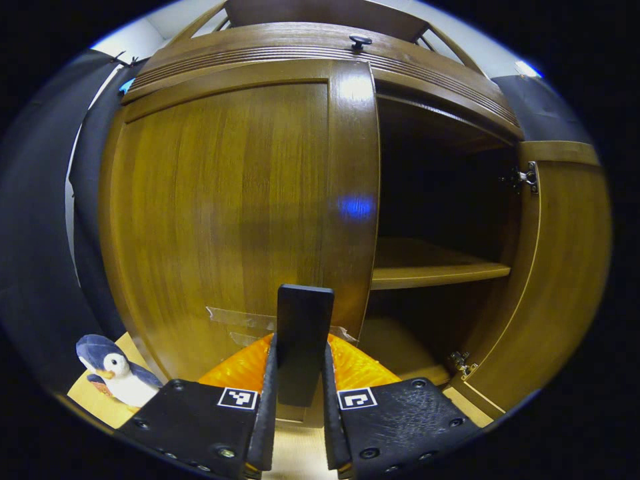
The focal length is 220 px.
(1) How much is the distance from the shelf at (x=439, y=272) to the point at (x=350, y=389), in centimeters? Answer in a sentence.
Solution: Taking depth into account, the shelf at (x=439, y=272) and the point at (x=350, y=389) are 20.0 cm apart.
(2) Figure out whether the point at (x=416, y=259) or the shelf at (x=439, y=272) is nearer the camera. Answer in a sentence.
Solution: Of the two, the shelf at (x=439, y=272) and the point at (x=416, y=259), the one nearest the camera is the shelf at (x=439, y=272).
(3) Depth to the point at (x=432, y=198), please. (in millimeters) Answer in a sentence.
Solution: In this image, the depth of the point at (x=432, y=198) is roughly 445 mm.
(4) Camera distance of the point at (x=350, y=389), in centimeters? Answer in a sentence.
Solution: From where the picture was taken, the point at (x=350, y=389) is about 6.9 cm away.
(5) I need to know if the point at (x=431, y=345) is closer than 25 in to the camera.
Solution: Yes.
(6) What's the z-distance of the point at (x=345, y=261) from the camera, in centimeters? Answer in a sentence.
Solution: From the lens, the point at (x=345, y=261) is about 15.2 cm away.
